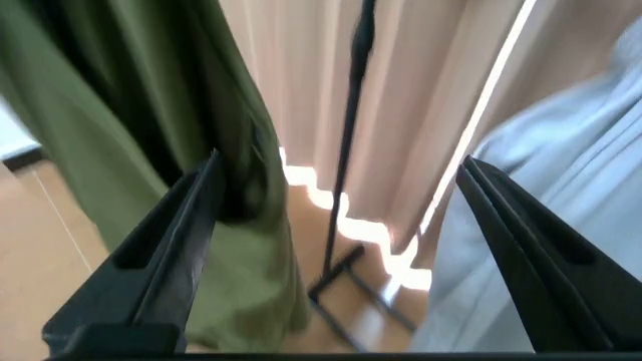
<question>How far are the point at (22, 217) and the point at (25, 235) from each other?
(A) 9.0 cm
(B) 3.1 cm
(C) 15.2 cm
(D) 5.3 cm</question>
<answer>A</answer>
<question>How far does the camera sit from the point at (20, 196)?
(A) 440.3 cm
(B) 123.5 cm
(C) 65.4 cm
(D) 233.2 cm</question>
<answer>B</answer>
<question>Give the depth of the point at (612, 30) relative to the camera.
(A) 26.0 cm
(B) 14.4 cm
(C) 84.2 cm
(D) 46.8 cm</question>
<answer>D</answer>
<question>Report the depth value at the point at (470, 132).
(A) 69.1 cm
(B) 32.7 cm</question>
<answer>A</answer>
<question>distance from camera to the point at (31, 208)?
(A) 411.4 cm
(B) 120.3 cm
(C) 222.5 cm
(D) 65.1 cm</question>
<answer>B</answer>
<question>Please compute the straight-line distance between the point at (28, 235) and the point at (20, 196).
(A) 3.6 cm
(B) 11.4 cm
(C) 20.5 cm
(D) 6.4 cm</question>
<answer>C</answer>
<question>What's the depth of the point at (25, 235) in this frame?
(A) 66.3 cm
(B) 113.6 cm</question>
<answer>B</answer>
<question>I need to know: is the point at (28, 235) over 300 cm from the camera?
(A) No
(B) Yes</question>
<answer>A</answer>
